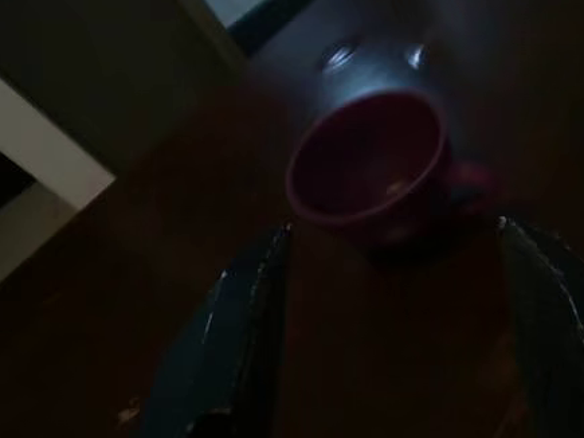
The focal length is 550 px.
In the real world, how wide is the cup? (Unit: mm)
about 85 millimetres
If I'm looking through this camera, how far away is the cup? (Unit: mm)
about 333 millimetres
